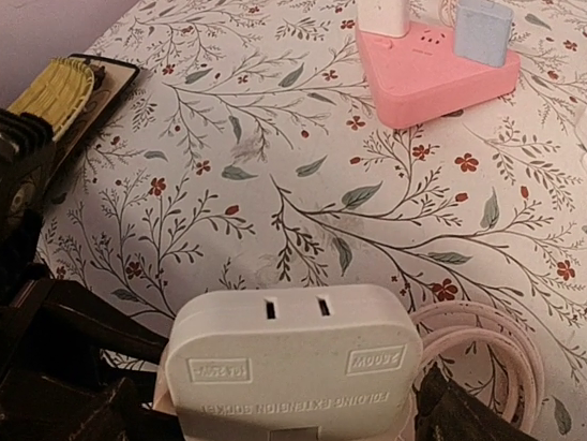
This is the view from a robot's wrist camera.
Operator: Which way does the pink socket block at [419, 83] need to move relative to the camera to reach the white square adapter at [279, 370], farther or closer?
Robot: closer
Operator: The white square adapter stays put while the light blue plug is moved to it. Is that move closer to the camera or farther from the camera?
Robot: closer
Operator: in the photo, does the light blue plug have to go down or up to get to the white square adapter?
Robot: down
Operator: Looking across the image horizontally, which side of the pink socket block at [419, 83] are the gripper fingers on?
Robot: left
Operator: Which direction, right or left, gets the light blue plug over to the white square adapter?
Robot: left
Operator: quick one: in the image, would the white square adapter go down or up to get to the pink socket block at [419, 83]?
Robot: up
